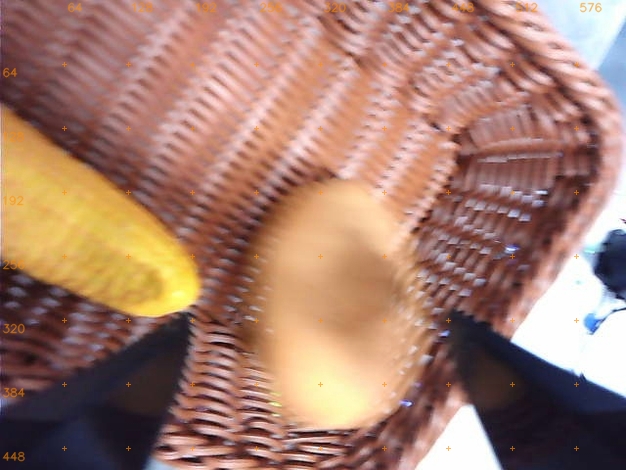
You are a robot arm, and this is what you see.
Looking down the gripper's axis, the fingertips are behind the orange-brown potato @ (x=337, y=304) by 5.9 centimeters.
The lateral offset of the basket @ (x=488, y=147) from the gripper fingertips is 8.7 centimeters right.
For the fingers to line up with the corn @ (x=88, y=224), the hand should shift 8.3 centimeters left.
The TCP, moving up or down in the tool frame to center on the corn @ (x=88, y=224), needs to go 1.9 centimeters up.
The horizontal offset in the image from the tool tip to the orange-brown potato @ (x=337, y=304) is 0.8 centimeters right.
